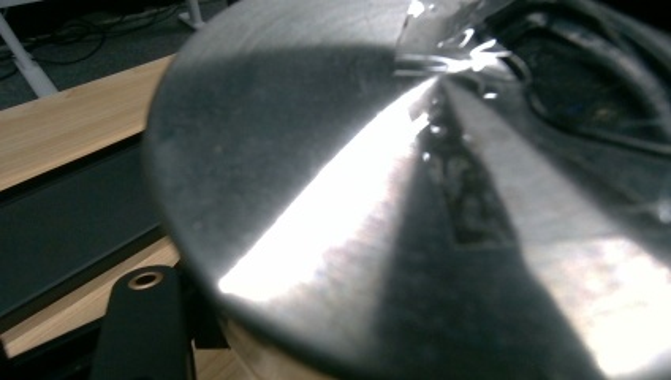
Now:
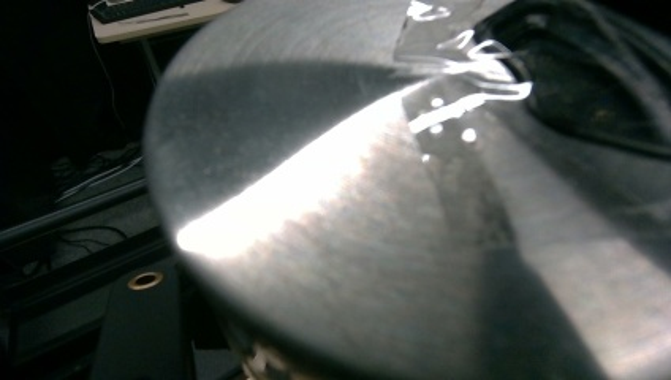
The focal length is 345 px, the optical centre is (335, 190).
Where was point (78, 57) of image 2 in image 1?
out of view
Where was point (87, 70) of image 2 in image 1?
out of view
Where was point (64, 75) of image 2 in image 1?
out of view
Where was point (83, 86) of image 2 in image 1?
out of view
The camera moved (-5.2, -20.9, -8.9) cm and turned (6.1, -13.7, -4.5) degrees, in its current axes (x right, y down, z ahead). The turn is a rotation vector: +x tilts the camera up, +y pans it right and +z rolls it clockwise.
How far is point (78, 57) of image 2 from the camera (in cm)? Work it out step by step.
In image 1: out of view, so can't triangulate
Depth ≈ 162.4 cm
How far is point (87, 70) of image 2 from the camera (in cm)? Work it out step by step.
In image 1: out of view, so can't triangulate
Depth ≈ 165.8 cm
